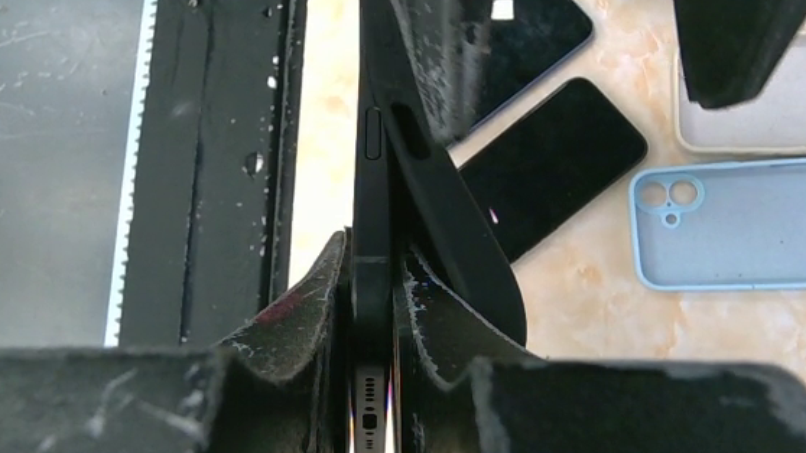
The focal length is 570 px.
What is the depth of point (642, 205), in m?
0.358
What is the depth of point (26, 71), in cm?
49.6
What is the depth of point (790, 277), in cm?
33.0
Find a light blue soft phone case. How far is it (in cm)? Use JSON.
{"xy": [756, 224], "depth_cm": 33.9}
